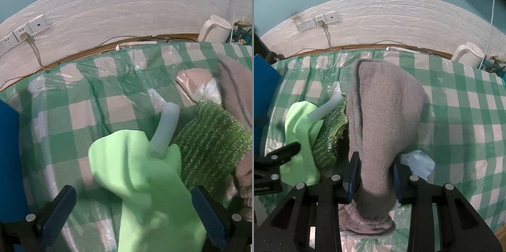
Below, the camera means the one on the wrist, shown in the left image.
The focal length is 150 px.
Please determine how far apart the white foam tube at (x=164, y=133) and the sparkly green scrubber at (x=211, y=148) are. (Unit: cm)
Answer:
5.5 cm
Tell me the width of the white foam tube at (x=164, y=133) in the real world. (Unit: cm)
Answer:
2.0 cm
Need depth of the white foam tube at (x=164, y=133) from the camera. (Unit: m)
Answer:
0.160 m
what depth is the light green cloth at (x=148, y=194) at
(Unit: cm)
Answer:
14.0 cm
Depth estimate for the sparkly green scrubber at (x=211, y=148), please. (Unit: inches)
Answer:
5.6 in
